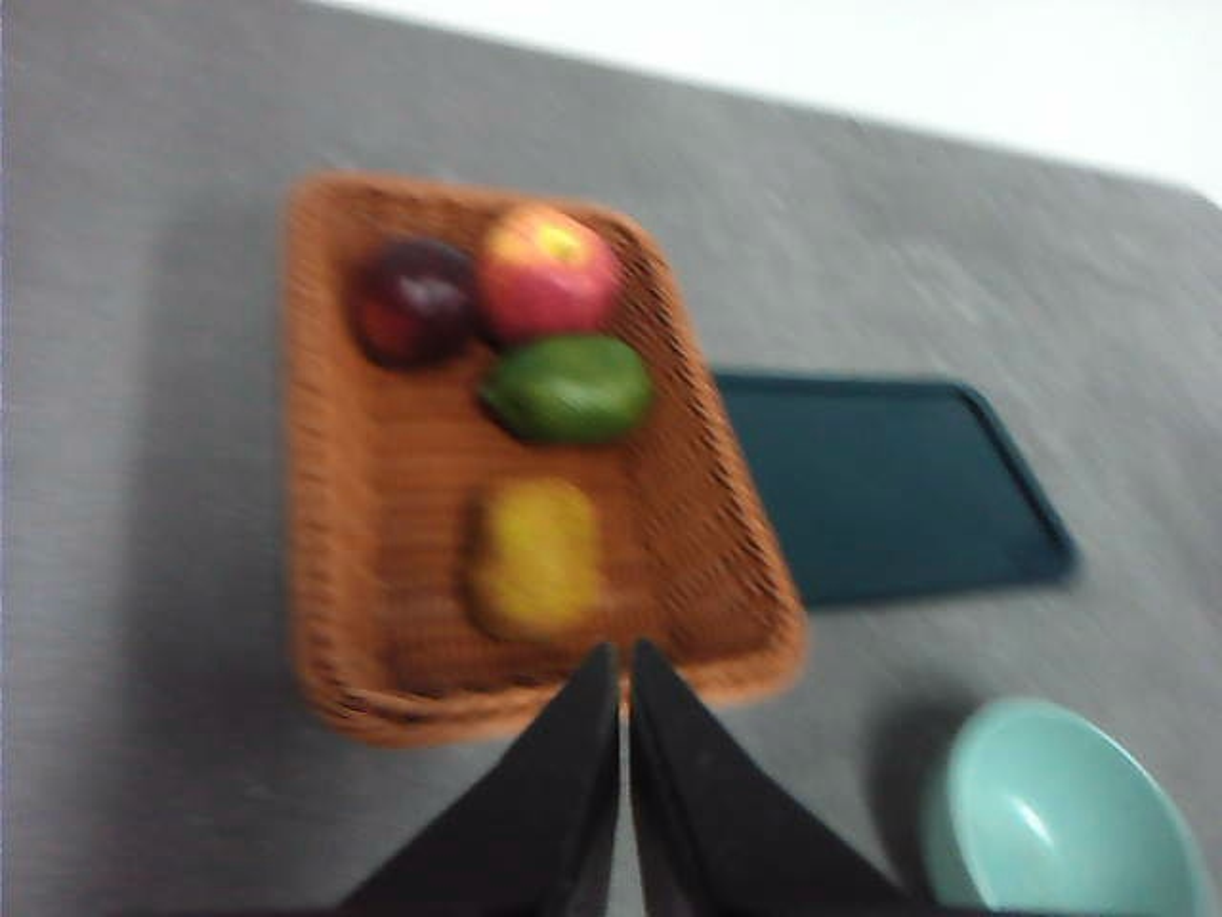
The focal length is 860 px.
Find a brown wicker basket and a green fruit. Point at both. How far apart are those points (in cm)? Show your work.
Brown wicker basket: at (392, 449), depth ≈ 40.3 cm
Green fruit: at (569, 386), depth ≈ 40.2 cm
Offset in the image plane ≈ 8.8 cm
Depth offset = 40.3 - 40.2 = 0.1 cm
Distance = √(offset in the image plane² + depth offset²) = √(8.8² + 0.1²) = 8.8 cm
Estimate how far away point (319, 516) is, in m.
0.316
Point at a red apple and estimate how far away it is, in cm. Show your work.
Position in the image: (548, 272)
Edge pixels: (479, 280), (615, 260)
Size in pixels = √((615 - 479)² + (280 - 260)²) = 137 px
True size ≈ 6.9 cm
Distance from the camera = focal length × true size / size in pixels = 860 × 6.9 / 137 = 43.3 cm
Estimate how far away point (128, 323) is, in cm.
40.8
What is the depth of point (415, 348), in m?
0.409
